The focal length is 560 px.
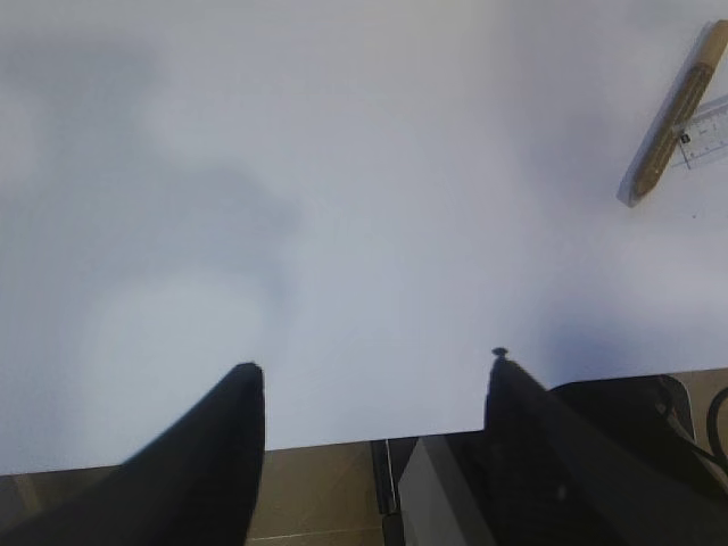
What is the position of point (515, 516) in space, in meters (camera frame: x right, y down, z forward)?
(0.027, 0.046, 0.100)

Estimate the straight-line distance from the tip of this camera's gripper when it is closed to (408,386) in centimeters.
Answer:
24.1

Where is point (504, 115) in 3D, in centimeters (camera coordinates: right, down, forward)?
(9.0, -8.9, 35.8)

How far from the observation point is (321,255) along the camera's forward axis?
13.96 inches

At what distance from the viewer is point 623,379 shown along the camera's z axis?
364 mm

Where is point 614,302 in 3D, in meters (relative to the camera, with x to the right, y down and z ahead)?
(0.159, 0.030, 0.357)

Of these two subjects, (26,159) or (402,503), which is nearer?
(26,159)

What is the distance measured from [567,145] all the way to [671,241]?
0.09 meters

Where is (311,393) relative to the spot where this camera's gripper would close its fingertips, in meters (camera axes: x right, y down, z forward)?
(-0.035, 0.056, 0.233)

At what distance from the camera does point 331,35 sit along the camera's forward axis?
0.36 m

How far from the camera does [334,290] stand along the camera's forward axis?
0.35 metres

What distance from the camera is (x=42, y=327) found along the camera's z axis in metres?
0.35

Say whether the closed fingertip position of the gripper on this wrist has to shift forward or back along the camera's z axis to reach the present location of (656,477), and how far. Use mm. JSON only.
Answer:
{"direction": "back", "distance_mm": 44}

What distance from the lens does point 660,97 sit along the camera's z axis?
361 millimetres

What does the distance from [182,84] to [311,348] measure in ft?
0.61

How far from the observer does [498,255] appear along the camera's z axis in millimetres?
356

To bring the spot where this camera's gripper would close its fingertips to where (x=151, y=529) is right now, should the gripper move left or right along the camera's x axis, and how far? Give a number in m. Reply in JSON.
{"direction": "left", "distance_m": 0.026}

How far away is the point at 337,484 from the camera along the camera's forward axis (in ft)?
3.71

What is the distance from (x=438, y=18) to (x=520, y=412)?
0.32m

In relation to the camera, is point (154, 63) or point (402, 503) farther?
point (402, 503)

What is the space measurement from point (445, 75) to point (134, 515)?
335 mm

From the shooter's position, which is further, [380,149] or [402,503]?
[402,503]

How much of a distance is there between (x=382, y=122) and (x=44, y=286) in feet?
0.77

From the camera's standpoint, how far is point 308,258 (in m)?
0.35

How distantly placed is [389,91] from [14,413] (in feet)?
1.02
